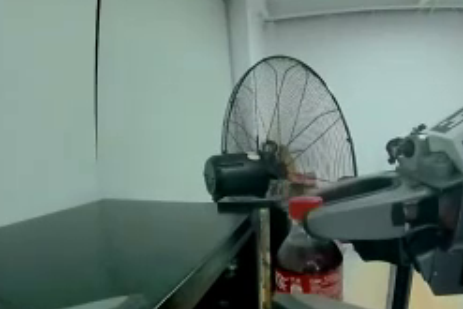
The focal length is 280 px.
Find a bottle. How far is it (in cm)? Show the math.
Pixel: (308, 261)
Edges: (280, 248), (338, 248)
Size in the image = 338 - 280 = 58 px
Actual size ≈ 5.0 cm
Distance = focal length * actual size / size in the image = 280 * 5.0 / 58 = 24.1 cm
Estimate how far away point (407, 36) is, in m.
2.830
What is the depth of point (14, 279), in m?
0.212
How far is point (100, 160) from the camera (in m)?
1.062
